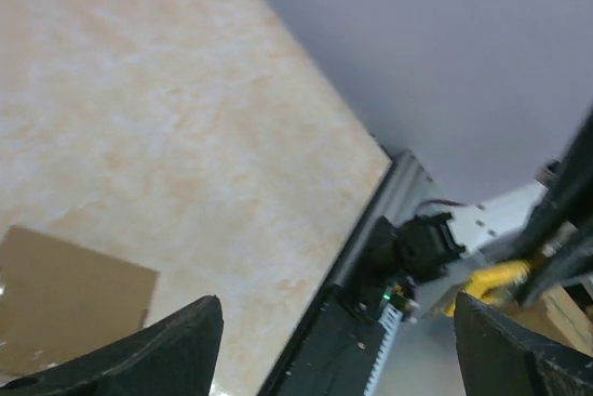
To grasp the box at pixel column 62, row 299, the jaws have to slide left.
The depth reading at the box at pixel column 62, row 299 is 0.31 metres.
